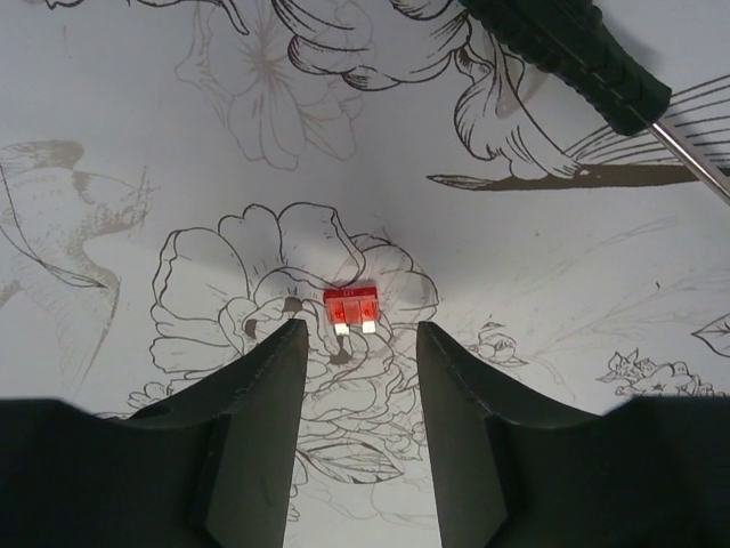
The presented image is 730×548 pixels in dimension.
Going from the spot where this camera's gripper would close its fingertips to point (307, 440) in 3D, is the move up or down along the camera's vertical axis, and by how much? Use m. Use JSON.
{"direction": "down", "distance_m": 0.053}

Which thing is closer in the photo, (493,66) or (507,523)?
(507,523)

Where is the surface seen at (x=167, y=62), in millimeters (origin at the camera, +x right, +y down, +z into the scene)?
(-57, -61, 127)

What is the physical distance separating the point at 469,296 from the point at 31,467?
14.3cm

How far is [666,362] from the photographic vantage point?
0.17 meters

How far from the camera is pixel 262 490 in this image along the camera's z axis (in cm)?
8.5

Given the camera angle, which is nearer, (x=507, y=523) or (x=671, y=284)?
(x=507, y=523)

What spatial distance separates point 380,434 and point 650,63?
162mm

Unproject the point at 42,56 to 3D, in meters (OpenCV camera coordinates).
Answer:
(-0.092, -0.063, 0.126)

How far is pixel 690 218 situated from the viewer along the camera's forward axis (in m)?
0.15

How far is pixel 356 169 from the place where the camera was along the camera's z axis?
14.0 cm

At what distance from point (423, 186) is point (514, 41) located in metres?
0.05

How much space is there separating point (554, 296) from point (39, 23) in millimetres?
180

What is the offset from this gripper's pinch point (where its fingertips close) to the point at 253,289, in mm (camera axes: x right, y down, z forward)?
(-34, -13, 10)

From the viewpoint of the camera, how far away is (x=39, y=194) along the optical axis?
0.14 m

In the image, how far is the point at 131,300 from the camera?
0.533ft

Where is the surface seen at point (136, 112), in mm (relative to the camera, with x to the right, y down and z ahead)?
(-69, -49, 133)

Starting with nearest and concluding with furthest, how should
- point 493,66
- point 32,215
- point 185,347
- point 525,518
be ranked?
point 525,518 → point 493,66 → point 32,215 → point 185,347

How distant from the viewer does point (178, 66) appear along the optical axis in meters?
0.13

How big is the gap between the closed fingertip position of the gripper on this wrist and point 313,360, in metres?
0.03

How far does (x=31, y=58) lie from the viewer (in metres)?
0.13

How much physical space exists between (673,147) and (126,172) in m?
0.17

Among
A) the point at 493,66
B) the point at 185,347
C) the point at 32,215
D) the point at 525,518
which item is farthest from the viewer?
the point at 185,347

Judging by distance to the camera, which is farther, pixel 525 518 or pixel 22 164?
pixel 22 164

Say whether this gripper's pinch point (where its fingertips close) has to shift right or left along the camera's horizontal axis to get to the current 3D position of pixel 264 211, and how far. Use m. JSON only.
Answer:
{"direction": "left", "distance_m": 0.027}

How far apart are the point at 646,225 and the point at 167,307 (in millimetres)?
170

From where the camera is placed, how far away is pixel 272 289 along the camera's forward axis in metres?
0.16
